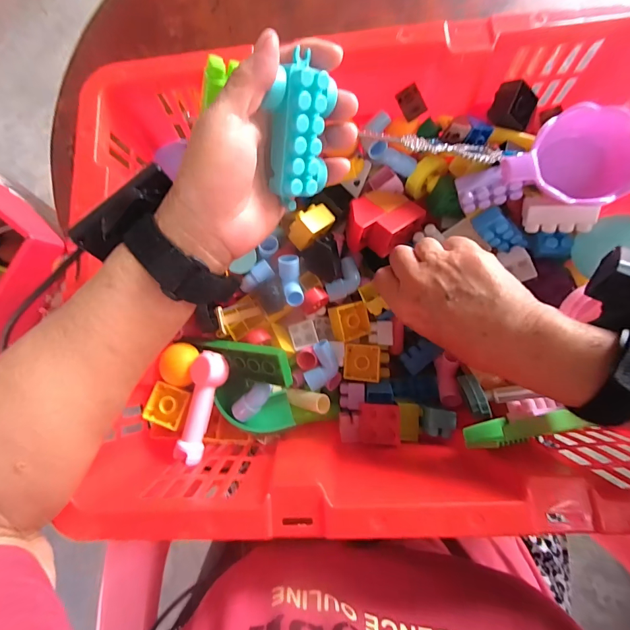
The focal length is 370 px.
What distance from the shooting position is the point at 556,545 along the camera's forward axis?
42.5 centimetres

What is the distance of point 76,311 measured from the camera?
7.59 inches

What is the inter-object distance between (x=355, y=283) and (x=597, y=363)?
0.185 meters

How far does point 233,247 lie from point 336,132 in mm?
99

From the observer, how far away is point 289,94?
0.639ft

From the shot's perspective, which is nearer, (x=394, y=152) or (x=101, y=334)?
(x=101, y=334)

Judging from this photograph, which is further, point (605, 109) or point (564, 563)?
point (564, 563)

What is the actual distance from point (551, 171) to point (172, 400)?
1.193ft

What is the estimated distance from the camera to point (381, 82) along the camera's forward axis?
30.8cm

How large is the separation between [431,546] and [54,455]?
331mm

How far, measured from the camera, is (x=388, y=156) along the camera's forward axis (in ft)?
1.090

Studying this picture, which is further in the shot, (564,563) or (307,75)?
(564,563)

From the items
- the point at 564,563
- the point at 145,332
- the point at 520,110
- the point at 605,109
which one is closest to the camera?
the point at 145,332

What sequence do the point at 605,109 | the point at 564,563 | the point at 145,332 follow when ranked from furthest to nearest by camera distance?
the point at 564,563 → the point at 605,109 → the point at 145,332

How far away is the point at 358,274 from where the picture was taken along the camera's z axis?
0.350m

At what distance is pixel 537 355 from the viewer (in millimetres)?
235

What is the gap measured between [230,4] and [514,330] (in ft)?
1.802

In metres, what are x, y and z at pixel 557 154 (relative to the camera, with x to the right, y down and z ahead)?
(0.187, -0.128, 0.288)

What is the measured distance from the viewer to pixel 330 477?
0.260 m

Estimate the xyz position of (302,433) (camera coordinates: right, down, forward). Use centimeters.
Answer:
(-1.4, 10.4, 34.5)

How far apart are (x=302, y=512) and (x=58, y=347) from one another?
0.171m

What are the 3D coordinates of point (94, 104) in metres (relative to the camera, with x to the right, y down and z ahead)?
(-0.184, -0.175, 0.275)

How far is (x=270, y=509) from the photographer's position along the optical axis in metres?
0.236
